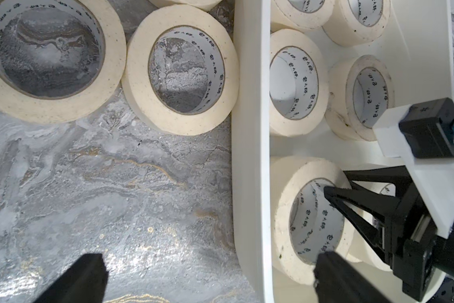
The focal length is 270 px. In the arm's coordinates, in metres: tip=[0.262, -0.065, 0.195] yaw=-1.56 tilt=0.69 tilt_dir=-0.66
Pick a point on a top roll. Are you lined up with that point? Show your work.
Top roll: pixel (281, 208)
Where the gripper would land if lowered vertically: (123, 183)
Offset right in the image ~ 0.139 m
Offset up in the image ~ -0.024 m
Image right, in the arm's axes = (cos(yaw), sin(yaw)) = (cos(-1.56), sin(-1.56)) = (0.011, -1.000)
Image up, in the arm's axes = (-sin(yaw), cos(yaw)) = (1.000, 0.011)
Move = offset right * image right + offset up * image up = 0.139 * (0.011, -1.000) + (-0.024) * (1.000, 0.011) = (-0.022, -0.139) m
New position = tip + move = (0.262, -0.065) + (-0.022, -0.139) = (0.240, -0.204) m
Length of the move = sqrt((-0.022)**2 + (-0.139)**2) = 0.141 m
Lined up (within 0.02 m)? 0.141 >= 0.02, so no
